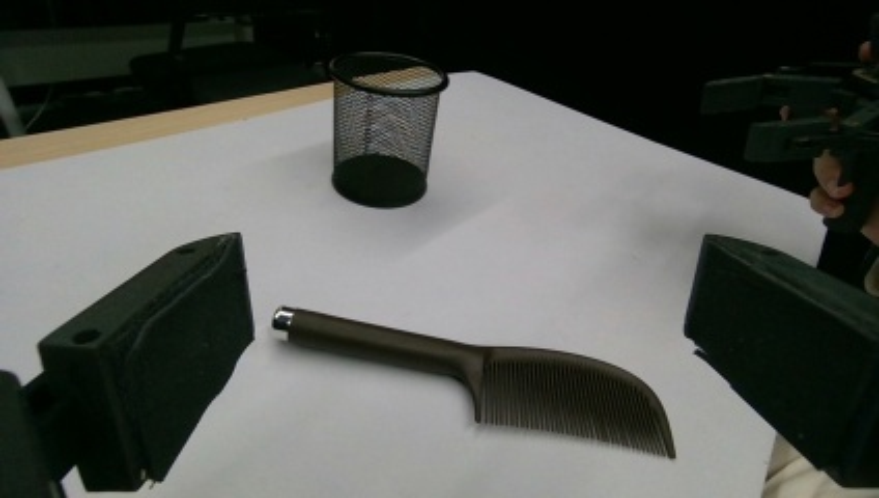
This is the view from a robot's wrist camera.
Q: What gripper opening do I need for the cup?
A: 7.4 cm or so.
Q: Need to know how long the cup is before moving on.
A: I make the cup about 12.6 cm.
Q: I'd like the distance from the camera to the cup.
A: The cup sits about 34.0 cm away.
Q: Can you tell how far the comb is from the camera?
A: Maybe 24.3 cm.
